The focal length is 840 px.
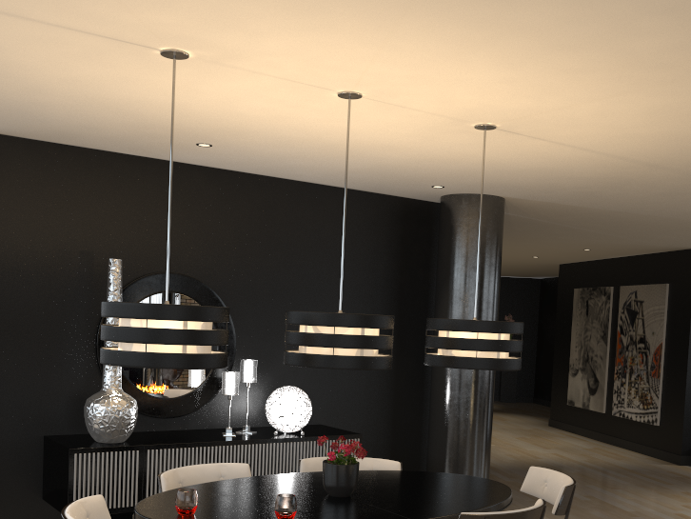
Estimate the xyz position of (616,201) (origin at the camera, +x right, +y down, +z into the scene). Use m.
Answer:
(2.27, -0.48, 7.11)

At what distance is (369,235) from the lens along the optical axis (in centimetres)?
724

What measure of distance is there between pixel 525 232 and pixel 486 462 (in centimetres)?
351

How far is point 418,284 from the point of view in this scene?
24.7 feet

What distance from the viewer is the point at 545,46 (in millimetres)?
3368

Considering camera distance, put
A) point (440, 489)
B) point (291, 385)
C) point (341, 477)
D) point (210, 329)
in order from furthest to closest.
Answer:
point (291, 385) > point (440, 489) > point (341, 477) > point (210, 329)

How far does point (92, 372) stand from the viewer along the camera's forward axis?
5.85 metres

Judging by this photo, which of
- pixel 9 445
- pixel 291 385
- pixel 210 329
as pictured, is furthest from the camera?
pixel 291 385

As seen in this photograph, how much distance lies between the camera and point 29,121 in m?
5.20

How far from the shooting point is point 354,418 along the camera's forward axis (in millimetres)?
7086

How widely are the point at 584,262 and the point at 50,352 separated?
31.3ft

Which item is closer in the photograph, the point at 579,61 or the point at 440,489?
the point at 579,61

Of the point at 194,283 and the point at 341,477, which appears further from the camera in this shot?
the point at 194,283

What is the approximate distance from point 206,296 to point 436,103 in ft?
8.97

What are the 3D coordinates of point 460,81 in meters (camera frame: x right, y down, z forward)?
(0.52, -0.79, 3.90)

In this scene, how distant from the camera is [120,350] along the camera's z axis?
11.1 ft

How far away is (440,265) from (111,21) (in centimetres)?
432

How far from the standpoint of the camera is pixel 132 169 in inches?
240

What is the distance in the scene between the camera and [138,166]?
6114mm

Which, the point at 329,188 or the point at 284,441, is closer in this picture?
the point at 284,441

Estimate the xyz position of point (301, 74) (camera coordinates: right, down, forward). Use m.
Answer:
(-0.20, -0.82, 3.93)

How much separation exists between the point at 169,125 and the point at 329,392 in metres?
2.79

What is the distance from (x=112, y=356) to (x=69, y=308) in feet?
8.37
